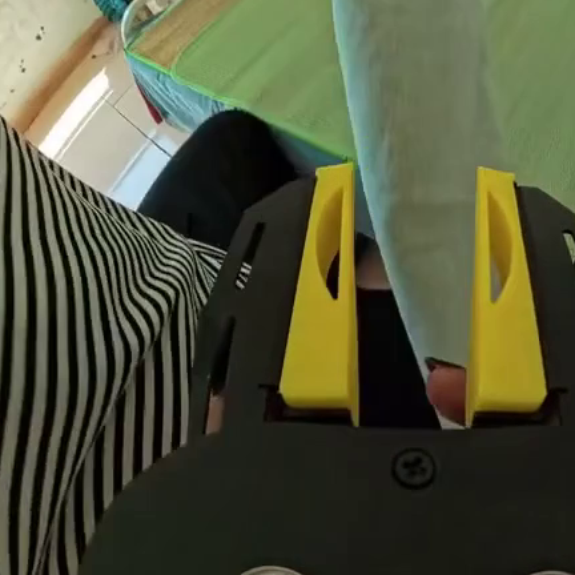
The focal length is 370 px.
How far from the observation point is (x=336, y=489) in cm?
5.3

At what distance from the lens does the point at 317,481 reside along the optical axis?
0.178 feet

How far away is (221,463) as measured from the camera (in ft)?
0.194

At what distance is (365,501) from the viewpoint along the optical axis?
51 millimetres

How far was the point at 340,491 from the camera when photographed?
5.2 centimetres

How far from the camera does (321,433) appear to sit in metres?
0.059

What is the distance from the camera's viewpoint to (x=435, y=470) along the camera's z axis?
5.1 centimetres

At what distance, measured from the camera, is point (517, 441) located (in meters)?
0.049

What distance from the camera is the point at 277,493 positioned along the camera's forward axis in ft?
0.179
